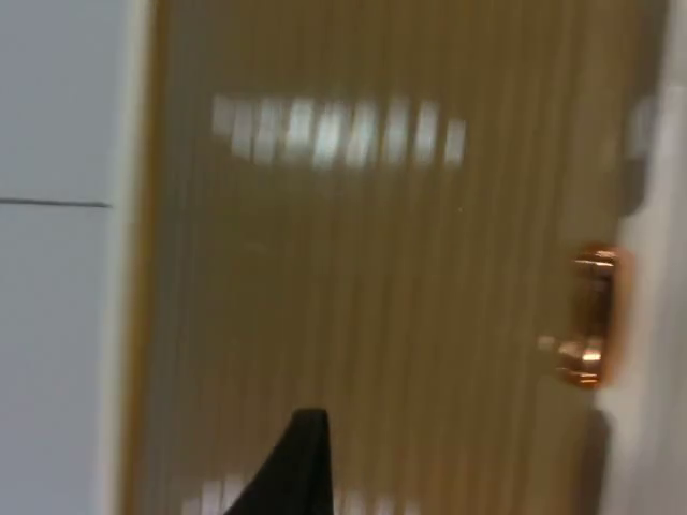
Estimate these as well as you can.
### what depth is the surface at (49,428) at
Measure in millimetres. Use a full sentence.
The surface at (49,428) sits 389 millimetres from the camera.

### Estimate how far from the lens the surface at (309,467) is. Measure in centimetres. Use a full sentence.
Measured from the camera, the surface at (309,467) is 9.5 centimetres away.

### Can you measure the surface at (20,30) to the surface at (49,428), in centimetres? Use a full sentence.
Measured in 3D, the distance from the surface at (20,30) to the surface at (49,428) is 23.0 centimetres.

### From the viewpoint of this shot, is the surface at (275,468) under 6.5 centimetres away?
nope

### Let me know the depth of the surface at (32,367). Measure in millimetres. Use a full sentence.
In this image, the depth of the surface at (32,367) is roughly 389 millimetres.

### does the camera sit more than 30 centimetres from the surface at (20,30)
yep

